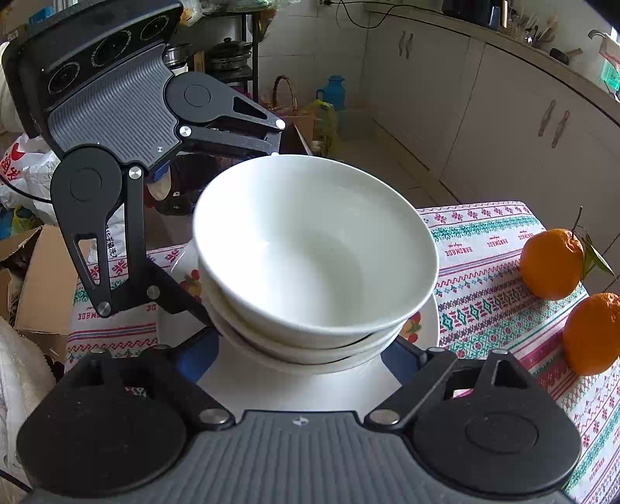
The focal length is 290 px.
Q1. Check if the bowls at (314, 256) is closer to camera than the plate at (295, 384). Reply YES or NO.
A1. YES

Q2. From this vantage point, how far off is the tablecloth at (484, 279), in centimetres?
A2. 25.1 centimetres

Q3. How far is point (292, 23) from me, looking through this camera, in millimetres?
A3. 1133 millimetres

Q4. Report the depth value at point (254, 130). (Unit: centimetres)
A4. 17.6 centimetres

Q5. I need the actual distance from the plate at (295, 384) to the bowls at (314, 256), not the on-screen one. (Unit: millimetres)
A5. 87 millimetres

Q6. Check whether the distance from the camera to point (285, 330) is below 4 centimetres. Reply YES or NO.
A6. NO

